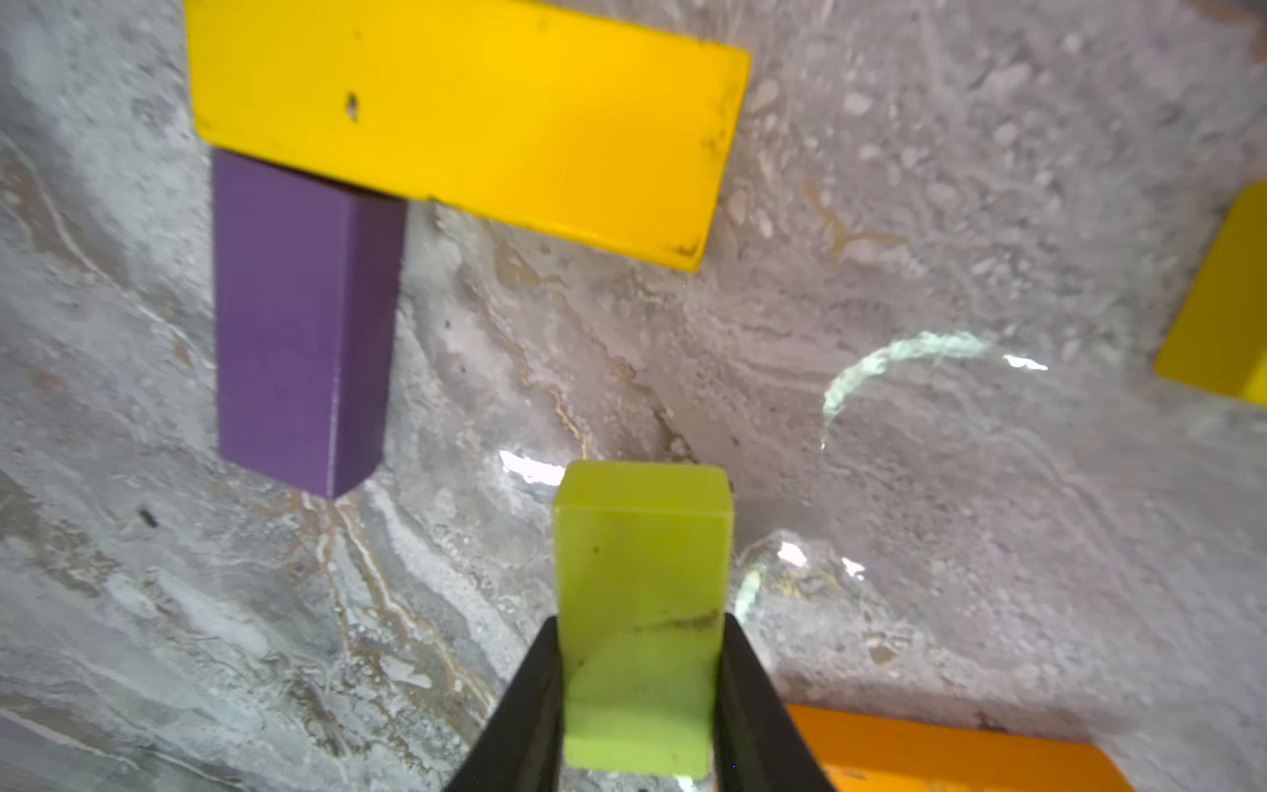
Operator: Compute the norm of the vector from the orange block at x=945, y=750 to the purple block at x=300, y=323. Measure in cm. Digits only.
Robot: 16.3
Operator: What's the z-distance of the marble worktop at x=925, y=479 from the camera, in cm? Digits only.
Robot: 9.1
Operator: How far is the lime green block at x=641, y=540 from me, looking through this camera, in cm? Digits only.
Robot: 7.3
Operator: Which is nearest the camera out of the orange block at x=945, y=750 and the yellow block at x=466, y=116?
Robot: yellow block
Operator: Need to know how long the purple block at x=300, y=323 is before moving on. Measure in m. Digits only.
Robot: 0.060
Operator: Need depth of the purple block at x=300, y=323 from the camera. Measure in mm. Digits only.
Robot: 84
